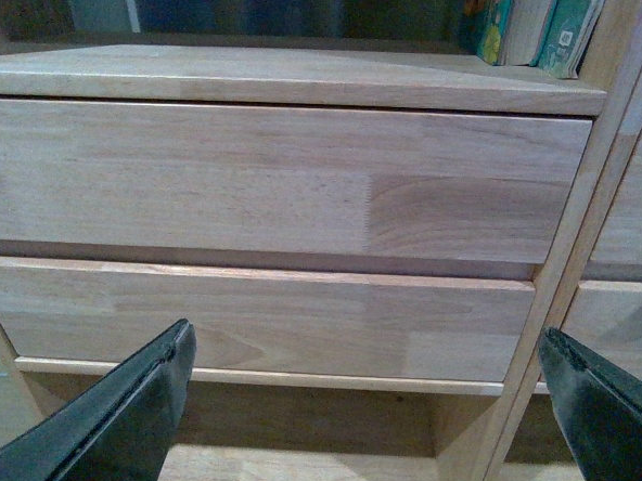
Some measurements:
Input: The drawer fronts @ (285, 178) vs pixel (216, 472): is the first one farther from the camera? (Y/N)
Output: N
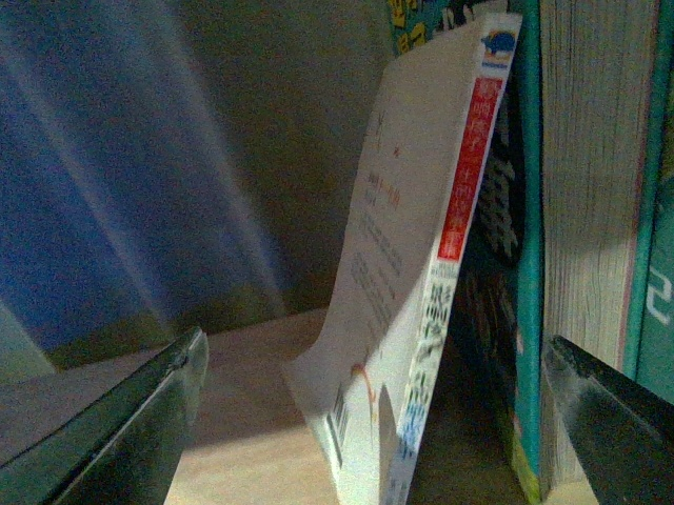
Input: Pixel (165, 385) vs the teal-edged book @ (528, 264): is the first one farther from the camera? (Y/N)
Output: N
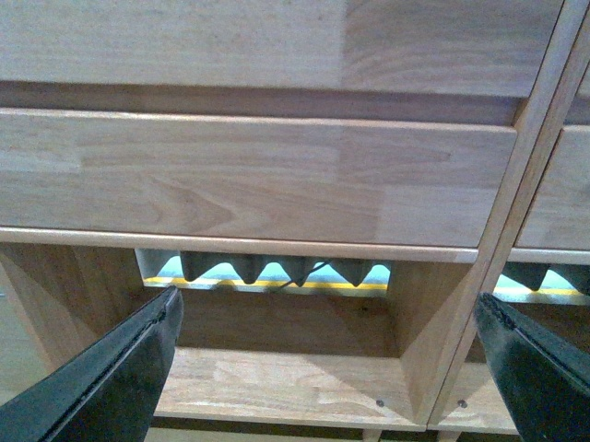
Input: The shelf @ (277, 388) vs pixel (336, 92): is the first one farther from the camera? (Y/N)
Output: Y
